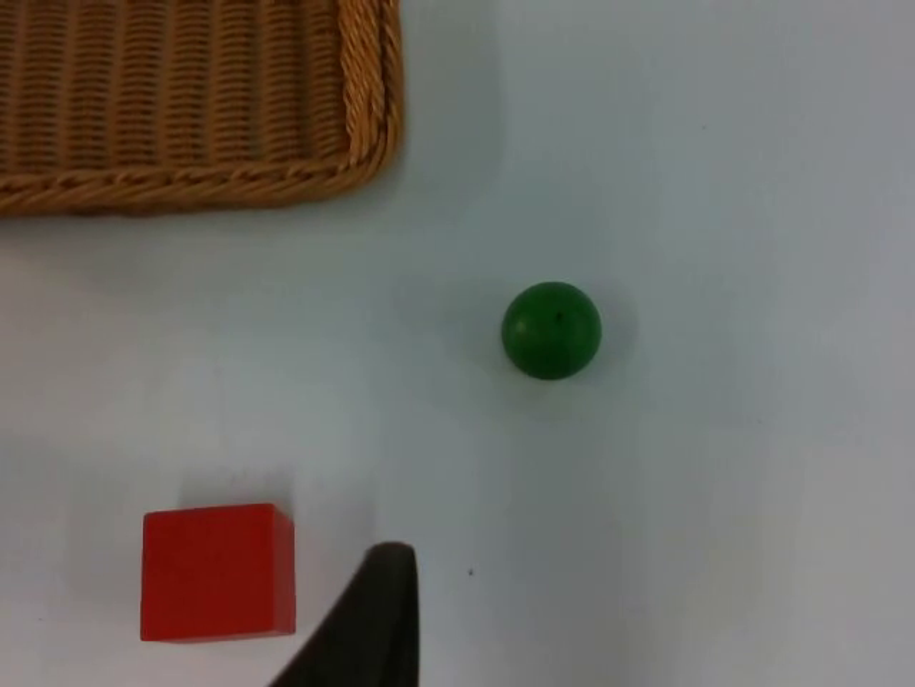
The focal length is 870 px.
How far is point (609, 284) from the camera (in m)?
0.42
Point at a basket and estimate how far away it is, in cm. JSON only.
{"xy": [145, 106], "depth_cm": 44.0}
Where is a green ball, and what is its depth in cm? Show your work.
Pixel: (551, 325)
Endpoints: (516, 365), (585, 296)
Size in the image = √((585 - 516)² + (365 - 296)²) = 98 px
Physical size ≈ 4.3 cm
Depth = focal length × physical size / size in the image = 870 × 4.3 / 98 = 38.2 cm
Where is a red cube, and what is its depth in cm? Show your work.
Pixel: (218, 564)
Endpoints: (142, 574), (294, 571)
Size in the image = √((294 - 142)² + (574 - 571)²) = 152 px
Physical size ≈ 6.1 cm
Depth = focal length × physical size / size in the image = 870 × 6.1 / 152 = 34.9 cm
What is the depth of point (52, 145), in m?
0.43
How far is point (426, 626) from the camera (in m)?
0.37
